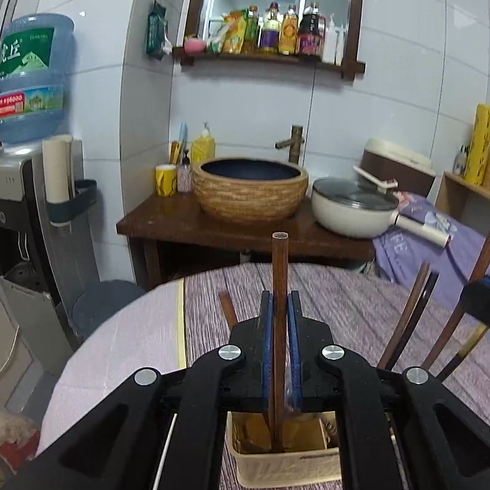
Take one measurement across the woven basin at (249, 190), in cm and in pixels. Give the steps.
Actual span: about 34.5 cm
Edges: (191, 186), (304, 195)
Span in pixels = sqrt((304 - 191)^2 + (195 - 186)^2) = 113 px
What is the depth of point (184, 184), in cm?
101.0
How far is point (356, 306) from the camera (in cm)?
51.7
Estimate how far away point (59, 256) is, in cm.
63.1
